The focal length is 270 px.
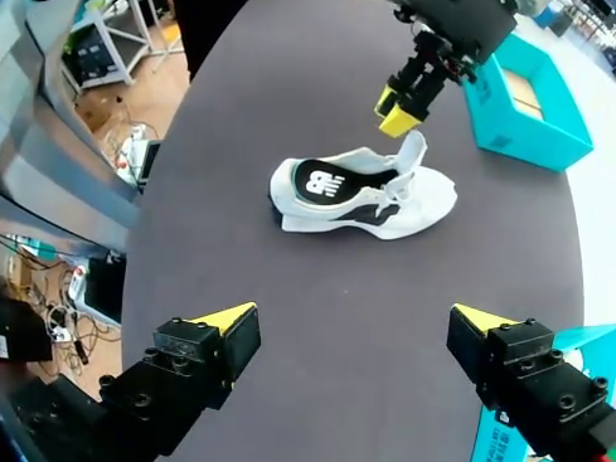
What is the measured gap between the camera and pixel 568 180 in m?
0.438

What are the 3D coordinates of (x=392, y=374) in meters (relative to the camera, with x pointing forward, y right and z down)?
(0.352, 0.120, 0.225)

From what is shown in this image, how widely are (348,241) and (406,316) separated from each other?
0.493 feet

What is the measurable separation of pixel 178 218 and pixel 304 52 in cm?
45.5

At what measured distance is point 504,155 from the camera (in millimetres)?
450

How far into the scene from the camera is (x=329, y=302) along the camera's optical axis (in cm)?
38.4

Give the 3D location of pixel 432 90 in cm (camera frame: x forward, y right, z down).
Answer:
(19.8, 11.0, -13.0)

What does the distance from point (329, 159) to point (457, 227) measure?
0.260 m

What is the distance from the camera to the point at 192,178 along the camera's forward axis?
436 millimetres

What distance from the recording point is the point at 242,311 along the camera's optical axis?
10.3 centimetres

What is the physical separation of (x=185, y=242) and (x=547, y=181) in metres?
0.782

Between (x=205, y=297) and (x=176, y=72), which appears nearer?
(x=205, y=297)

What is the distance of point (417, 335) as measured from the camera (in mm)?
367

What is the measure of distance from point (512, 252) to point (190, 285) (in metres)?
0.574

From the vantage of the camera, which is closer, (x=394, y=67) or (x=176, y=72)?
(x=394, y=67)

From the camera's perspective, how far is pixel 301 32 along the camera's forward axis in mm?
545

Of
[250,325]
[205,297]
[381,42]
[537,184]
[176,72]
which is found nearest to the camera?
[250,325]

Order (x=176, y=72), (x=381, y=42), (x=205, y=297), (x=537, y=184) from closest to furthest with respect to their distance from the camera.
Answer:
1. (x=205, y=297)
2. (x=537, y=184)
3. (x=381, y=42)
4. (x=176, y=72)

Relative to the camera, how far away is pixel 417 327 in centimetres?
37.0

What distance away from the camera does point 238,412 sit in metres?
0.337

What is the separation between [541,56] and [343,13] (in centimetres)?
61.7

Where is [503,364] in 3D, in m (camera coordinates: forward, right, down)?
(0.056, 0.056, 0.042)
